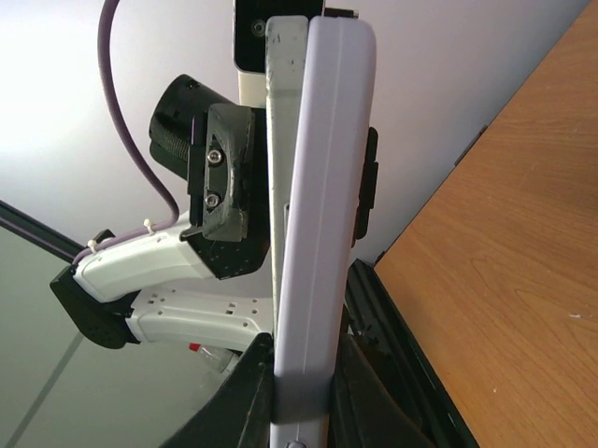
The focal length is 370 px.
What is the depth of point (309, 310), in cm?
7.6
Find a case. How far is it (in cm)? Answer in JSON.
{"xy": [327, 187], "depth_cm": 7.3}
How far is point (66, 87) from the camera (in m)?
0.63
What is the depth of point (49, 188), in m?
0.68
